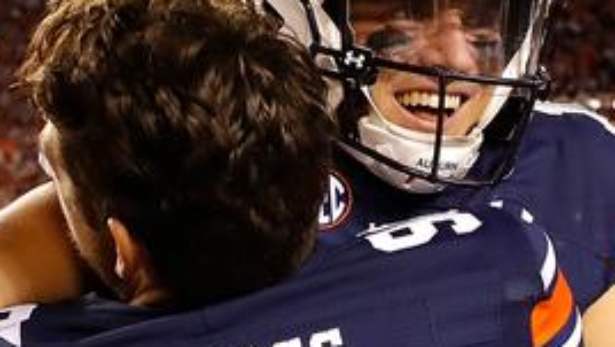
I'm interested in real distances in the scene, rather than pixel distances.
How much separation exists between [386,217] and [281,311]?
2.18ft

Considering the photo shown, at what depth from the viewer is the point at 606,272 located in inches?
86.4

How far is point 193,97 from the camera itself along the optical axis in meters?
1.55

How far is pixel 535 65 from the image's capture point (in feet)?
7.72

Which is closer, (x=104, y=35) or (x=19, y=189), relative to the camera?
(x=104, y=35)

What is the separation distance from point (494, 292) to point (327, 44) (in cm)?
72

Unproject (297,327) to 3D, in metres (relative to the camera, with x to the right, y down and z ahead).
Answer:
(-0.01, 0.14, 1.58)

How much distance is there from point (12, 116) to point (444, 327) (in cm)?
2599

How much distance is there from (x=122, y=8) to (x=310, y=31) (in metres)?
0.71

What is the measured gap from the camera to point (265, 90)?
158 cm

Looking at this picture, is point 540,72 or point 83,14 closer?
point 83,14

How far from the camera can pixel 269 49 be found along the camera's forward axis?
163 centimetres

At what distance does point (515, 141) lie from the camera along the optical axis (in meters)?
2.26

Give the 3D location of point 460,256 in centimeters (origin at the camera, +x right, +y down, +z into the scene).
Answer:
(15, 8, 163)

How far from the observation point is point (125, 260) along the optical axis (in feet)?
5.40

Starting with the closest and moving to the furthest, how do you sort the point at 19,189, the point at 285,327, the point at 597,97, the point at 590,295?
the point at 285,327 → the point at 590,295 → the point at 19,189 → the point at 597,97

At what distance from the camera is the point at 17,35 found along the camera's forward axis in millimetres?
31063

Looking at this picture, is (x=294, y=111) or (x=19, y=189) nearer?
(x=294, y=111)

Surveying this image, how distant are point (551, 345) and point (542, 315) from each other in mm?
36

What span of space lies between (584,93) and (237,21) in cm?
3037

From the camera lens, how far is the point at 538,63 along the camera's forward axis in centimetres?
237

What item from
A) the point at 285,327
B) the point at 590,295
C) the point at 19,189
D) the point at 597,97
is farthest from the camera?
the point at 597,97

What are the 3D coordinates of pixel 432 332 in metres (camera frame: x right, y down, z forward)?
(0.12, 0.15, 1.60)
